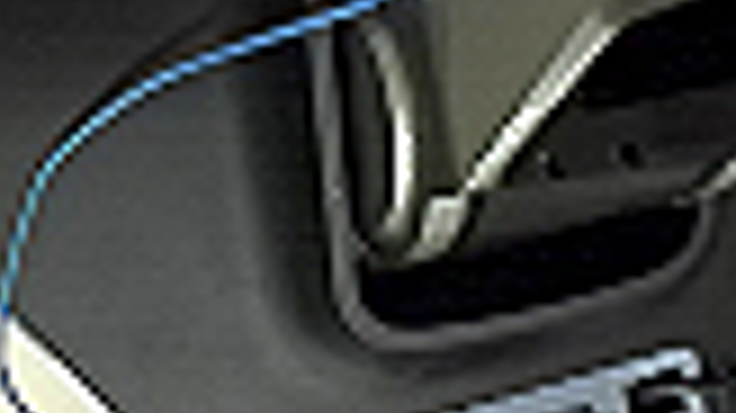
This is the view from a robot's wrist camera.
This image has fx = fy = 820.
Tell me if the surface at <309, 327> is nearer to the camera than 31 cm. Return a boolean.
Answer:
False
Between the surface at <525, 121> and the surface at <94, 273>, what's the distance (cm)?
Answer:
20.0 cm
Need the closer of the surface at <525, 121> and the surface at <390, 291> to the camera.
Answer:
The surface at <525, 121>
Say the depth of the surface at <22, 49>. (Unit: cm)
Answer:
33.9 cm
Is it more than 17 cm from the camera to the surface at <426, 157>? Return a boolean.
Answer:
True
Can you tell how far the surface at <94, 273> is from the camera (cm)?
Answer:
36.0 cm
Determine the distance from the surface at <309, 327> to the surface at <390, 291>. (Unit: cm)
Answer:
4.6 cm
